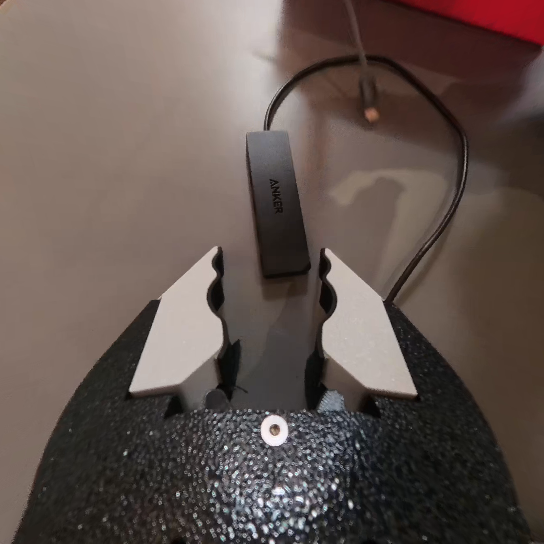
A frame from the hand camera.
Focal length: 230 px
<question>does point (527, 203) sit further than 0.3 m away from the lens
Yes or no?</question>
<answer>no</answer>
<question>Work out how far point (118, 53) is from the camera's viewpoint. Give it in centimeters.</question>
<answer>18.6 cm</answer>
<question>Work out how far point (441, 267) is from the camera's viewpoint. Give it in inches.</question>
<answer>6.4 in</answer>
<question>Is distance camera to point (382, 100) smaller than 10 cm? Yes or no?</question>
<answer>no</answer>
